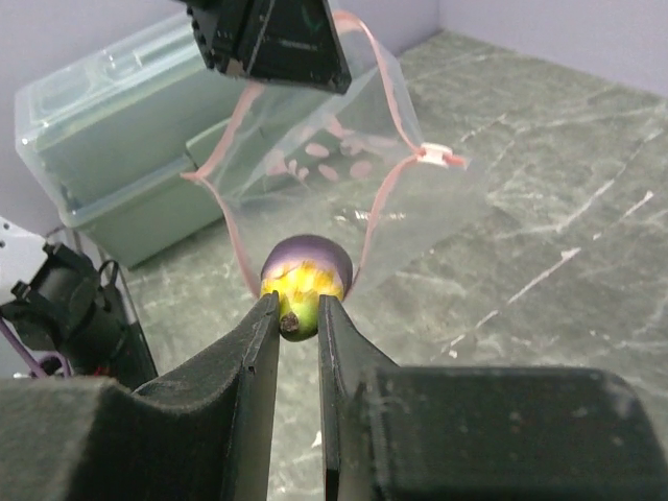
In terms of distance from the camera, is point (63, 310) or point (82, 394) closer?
point (82, 394)

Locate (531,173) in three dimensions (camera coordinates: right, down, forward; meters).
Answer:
(0.239, -0.093, 0.554)

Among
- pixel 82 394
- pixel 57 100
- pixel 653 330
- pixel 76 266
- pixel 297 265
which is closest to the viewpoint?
pixel 82 394

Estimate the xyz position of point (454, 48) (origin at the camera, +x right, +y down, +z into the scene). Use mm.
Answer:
(212, -356, 800)

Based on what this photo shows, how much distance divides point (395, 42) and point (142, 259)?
0.605 metres

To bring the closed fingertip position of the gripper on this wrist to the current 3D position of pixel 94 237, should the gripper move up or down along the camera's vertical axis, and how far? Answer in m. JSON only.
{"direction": "up", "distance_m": 0.034}

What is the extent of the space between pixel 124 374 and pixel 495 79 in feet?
2.167

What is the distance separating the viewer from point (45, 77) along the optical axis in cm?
58.4

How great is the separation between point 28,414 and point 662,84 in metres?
0.744

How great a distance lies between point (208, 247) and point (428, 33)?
61.7 cm

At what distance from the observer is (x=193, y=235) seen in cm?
62.5

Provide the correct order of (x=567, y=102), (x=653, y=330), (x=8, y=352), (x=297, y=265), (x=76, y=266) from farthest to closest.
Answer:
(x=567, y=102) > (x=8, y=352) > (x=76, y=266) > (x=653, y=330) > (x=297, y=265)

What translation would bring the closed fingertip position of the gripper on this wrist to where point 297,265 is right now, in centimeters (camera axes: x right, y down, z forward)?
(-0.2, -1.3, 1.5)

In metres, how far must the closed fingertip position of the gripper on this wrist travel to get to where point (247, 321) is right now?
0.035

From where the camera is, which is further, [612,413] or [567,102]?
[567,102]

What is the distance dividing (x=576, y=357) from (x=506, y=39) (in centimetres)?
57.7

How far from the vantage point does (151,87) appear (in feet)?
1.643

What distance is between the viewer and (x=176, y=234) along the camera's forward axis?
0.603 meters

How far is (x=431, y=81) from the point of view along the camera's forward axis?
0.744 metres

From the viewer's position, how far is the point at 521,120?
2.052ft

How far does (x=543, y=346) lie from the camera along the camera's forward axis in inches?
16.08

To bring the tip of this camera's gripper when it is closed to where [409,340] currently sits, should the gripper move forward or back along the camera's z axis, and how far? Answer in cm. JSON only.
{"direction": "forward", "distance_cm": 29.4}

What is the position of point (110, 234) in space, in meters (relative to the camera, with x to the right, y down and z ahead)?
(-0.278, -0.020, 0.550)

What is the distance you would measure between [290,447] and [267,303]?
0.310 m

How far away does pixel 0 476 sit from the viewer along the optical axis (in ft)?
0.095

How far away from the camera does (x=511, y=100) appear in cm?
66.0

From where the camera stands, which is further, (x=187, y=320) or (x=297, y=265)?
(x=187, y=320)
